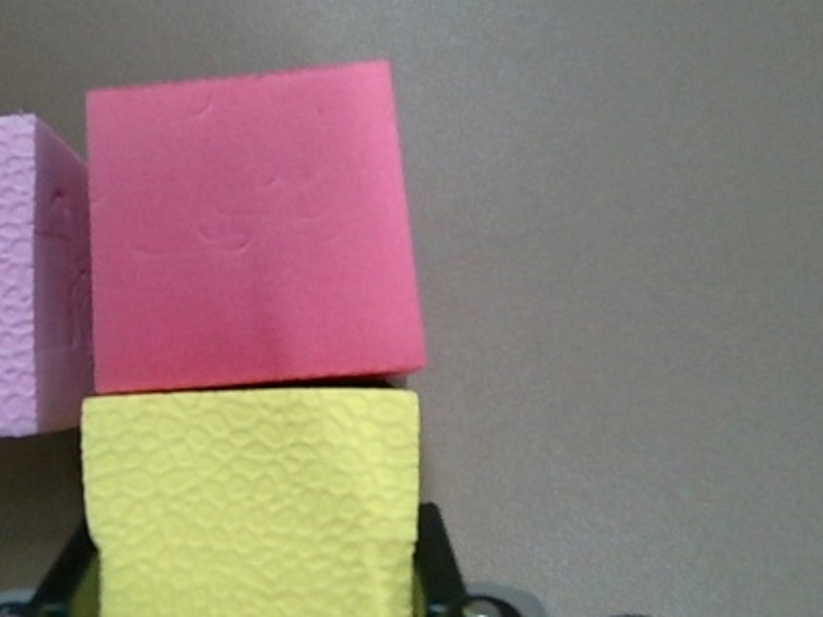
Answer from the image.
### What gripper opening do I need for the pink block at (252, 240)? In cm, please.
around 5.8 centimetres

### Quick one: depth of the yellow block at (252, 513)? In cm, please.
around 13.8 centimetres

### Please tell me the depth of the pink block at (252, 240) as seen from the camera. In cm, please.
around 14.3 centimetres

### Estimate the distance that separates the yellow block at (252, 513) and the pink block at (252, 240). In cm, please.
around 4.8 centimetres

